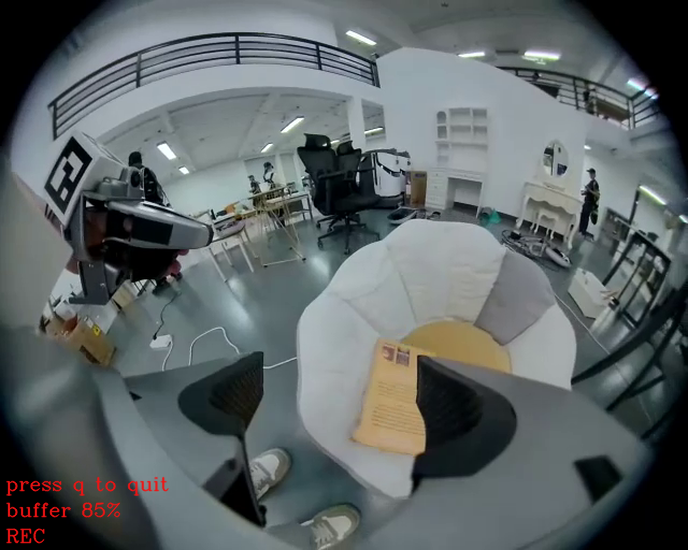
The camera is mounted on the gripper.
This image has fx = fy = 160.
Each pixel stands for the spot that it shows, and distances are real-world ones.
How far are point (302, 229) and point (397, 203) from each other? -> 5.4ft
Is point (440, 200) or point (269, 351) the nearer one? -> point (269, 351)
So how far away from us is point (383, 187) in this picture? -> 8.3ft
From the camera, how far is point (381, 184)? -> 8.2ft
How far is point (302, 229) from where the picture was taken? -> 7.6ft
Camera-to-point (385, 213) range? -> 8.1ft
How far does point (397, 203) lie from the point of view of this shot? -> 8.4ft
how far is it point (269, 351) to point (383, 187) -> 9.3ft
